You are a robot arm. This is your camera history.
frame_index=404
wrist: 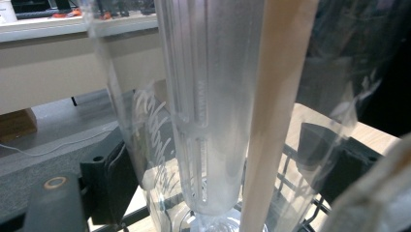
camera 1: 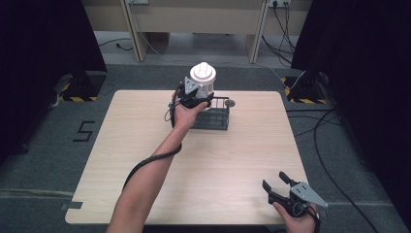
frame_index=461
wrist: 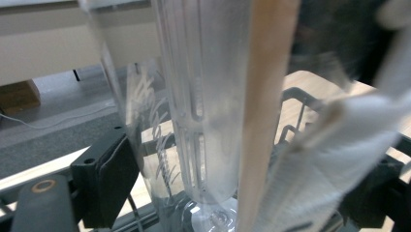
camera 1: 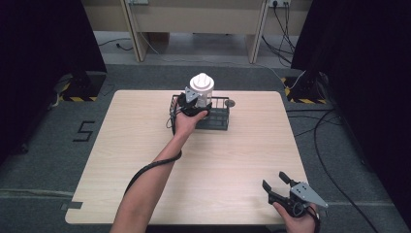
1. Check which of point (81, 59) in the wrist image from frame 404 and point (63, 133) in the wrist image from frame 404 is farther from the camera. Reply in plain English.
Point (63, 133) in the wrist image from frame 404 is the more distant one.
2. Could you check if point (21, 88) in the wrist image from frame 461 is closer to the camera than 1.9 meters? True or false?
True.
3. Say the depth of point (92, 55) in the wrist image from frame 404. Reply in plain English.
Approximately 1.30 meters.
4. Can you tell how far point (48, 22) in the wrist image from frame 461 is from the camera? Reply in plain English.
Somewhere near 1.13 meters.
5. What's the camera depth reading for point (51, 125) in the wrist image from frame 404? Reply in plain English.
It's roughly 1.58 meters from the lens.
